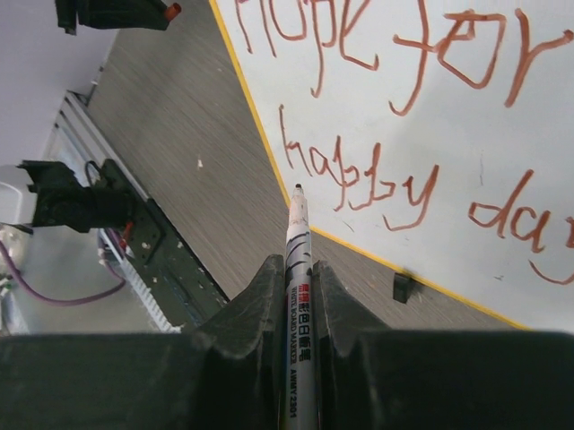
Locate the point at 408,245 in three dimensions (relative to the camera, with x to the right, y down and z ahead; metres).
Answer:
(0.097, 0.025, 0.305)

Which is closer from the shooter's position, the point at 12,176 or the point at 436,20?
the point at 436,20

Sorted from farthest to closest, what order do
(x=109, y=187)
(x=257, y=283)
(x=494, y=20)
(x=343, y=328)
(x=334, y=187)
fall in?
(x=109, y=187), (x=334, y=187), (x=494, y=20), (x=257, y=283), (x=343, y=328)

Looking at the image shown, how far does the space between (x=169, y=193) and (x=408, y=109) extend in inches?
17.17

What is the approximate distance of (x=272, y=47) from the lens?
0.847ft

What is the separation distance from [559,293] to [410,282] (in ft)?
0.388

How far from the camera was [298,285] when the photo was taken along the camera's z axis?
0.121 meters

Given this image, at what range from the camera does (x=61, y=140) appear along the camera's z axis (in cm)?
77.6

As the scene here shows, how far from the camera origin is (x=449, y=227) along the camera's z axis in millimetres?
257

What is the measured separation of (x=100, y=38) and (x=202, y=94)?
345mm

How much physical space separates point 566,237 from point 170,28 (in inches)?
22.90

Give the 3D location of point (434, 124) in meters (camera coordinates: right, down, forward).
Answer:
(0.081, -0.050, 0.209)

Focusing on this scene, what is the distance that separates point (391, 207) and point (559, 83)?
0.146 metres

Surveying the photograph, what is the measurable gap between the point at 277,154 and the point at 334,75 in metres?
0.123

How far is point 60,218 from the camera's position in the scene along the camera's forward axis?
0.520 m

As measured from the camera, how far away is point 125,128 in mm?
653

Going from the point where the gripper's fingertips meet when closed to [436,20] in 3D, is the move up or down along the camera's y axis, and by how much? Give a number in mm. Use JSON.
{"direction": "up", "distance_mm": 107}

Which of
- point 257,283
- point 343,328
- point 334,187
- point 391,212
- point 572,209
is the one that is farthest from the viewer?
point 334,187

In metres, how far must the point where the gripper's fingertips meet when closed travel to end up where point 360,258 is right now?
0.251

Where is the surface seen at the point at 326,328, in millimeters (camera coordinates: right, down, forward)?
(8, 24, 81)

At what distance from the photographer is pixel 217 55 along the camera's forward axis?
1.721ft

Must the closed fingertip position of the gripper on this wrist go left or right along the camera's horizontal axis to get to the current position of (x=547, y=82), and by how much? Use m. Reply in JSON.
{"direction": "right", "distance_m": 0.104}

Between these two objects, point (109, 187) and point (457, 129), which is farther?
point (109, 187)

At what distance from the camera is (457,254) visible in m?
0.271

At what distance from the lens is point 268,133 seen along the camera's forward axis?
0.335 metres

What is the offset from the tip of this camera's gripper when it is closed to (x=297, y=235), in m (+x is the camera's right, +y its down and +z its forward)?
(-0.001, -0.012, 0.004)

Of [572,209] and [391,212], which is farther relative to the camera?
[391,212]
